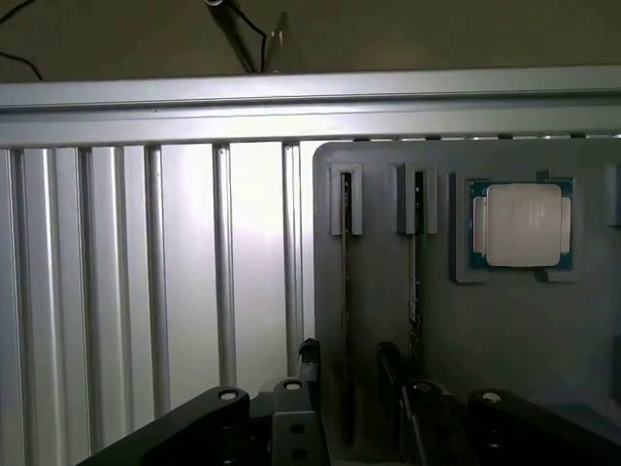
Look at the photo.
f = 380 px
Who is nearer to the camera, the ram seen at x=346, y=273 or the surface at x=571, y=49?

the ram seen at x=346, y=273

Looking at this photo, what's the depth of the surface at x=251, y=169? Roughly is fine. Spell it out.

eight inches

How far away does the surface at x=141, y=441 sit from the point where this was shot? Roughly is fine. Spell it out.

three inches

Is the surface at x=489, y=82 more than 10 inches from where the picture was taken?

nope

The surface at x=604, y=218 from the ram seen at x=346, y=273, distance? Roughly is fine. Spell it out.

six inches

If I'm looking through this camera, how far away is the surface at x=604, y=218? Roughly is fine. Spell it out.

eight inches

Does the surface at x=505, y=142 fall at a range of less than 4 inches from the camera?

nope

